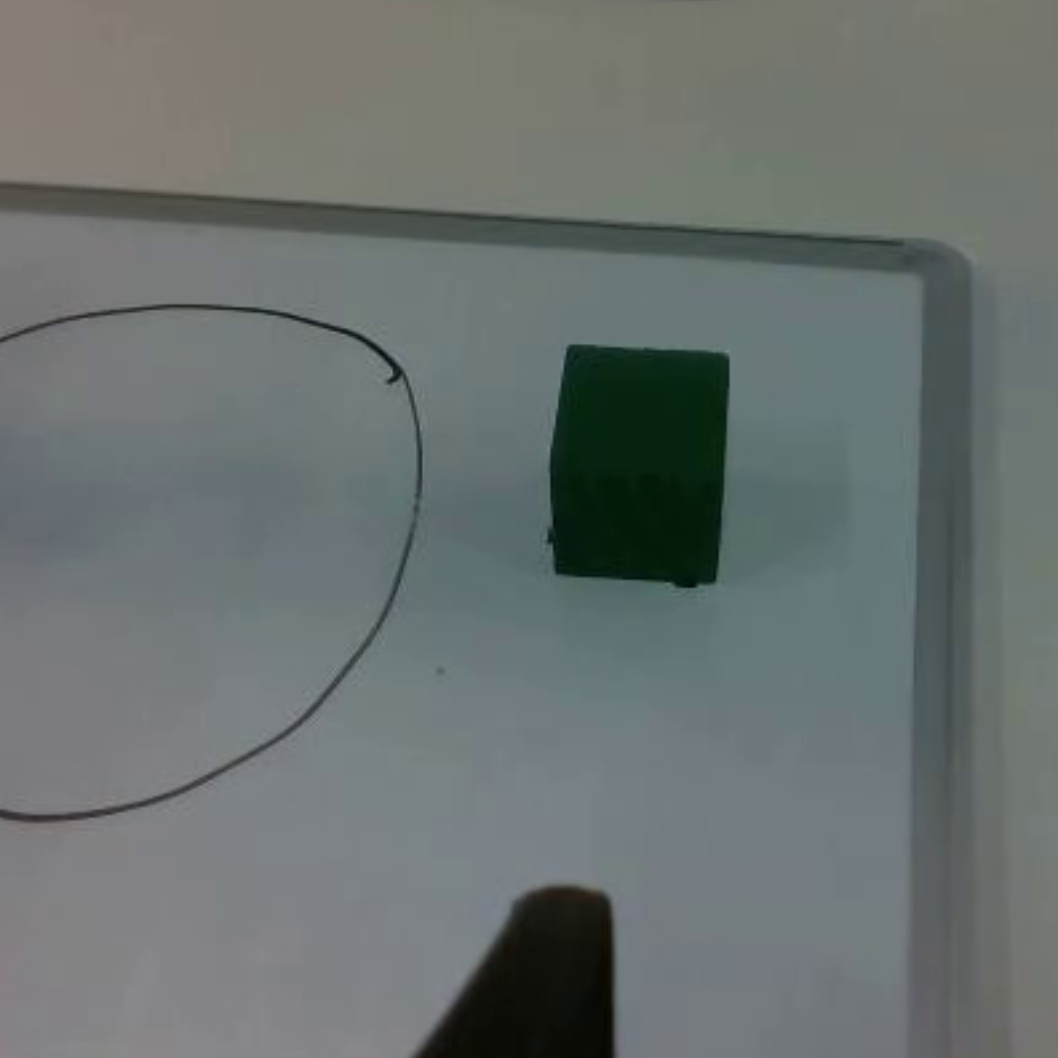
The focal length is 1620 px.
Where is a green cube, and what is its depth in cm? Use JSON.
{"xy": [639, 460], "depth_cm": 44.8}
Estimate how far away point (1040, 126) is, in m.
0.649
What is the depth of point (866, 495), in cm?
51.1
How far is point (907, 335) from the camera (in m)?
0.562
